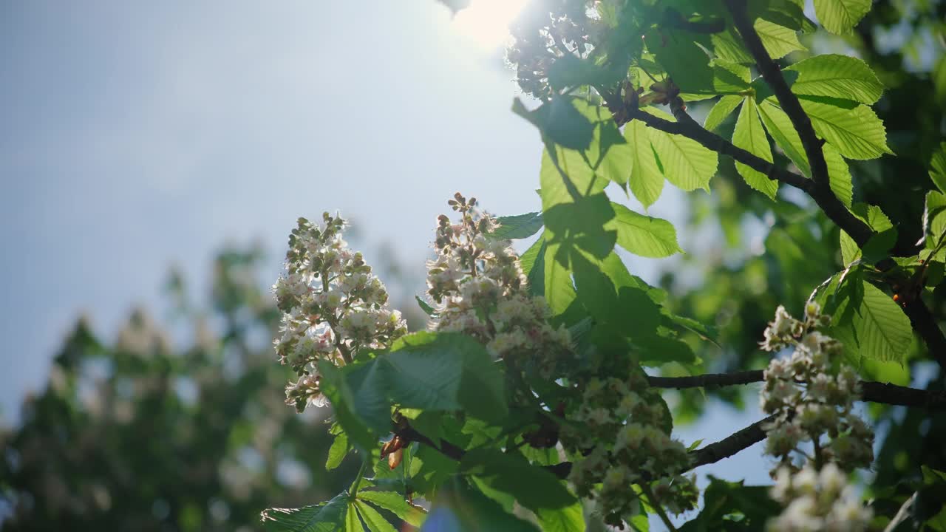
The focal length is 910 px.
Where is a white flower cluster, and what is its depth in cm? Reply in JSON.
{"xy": [327, 308], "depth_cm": 89.8}
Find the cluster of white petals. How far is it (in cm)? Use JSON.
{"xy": [814, 423], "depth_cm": 64.6}
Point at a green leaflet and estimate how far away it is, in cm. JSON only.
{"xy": [445, 374], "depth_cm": 67.1}
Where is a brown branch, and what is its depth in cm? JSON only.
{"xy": [718, 145], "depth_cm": 85.9}
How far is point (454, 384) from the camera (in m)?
0.652
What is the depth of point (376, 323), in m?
0.872
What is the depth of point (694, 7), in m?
0.797
